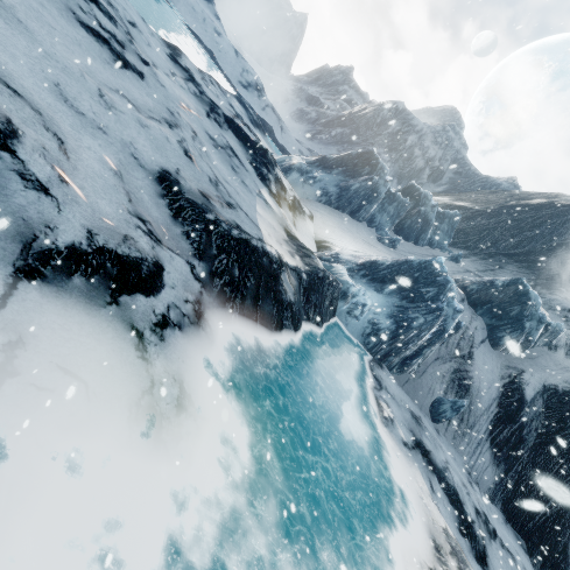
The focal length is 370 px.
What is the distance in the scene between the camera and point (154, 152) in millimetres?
9775

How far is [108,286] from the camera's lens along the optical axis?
5660 mm

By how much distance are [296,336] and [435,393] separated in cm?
1389

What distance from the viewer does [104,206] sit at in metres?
6.48

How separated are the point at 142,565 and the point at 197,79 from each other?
68.7 feet

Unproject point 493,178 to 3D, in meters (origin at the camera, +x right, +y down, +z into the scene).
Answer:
(42.40, -21.83, 76.37)

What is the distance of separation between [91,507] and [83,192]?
4644mm

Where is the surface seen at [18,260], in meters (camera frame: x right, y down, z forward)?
(-3.35, -0.32, 4.55)

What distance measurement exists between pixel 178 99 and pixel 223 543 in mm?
15340

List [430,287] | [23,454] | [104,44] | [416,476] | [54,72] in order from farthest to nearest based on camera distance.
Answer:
[430,287] → [416,476] → [104,44] → [54,72] → [23,454]

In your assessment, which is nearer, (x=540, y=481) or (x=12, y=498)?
(x=12, y=498)

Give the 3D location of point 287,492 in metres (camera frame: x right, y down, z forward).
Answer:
(0.03, 3.94, 7.36)

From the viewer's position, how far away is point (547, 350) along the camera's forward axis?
29274 mm

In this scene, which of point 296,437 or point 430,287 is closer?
point 296,437

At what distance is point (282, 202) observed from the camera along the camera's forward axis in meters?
21.0

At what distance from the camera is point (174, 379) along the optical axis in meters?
5.95

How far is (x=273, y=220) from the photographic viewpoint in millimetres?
16638

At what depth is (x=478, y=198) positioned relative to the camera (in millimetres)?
44122

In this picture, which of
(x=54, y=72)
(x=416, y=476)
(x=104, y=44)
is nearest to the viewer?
(x=54, y=72)

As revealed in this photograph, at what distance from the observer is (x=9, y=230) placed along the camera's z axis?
15.1 ft

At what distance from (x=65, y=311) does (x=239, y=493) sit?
3.90 meters

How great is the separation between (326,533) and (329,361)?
22.7 feet

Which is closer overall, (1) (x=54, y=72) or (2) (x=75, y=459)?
(2) (x=75, y=459)
